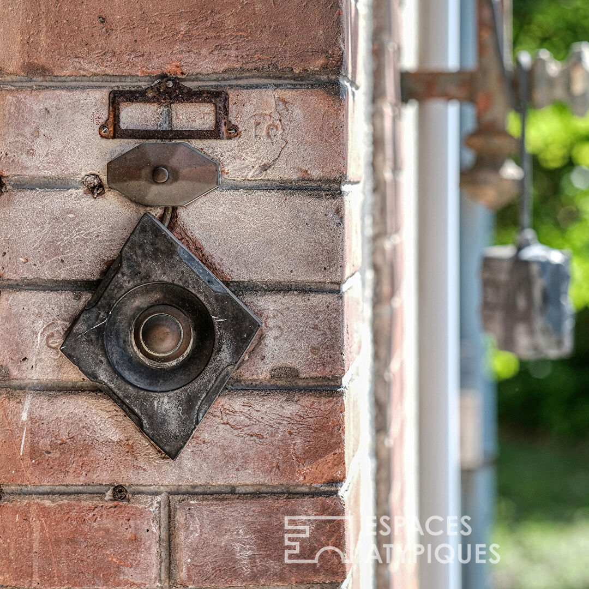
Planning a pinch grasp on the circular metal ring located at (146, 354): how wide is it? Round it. roughly 7 centimeters
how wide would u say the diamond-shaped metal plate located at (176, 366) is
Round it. Approximately 13 centimeters.
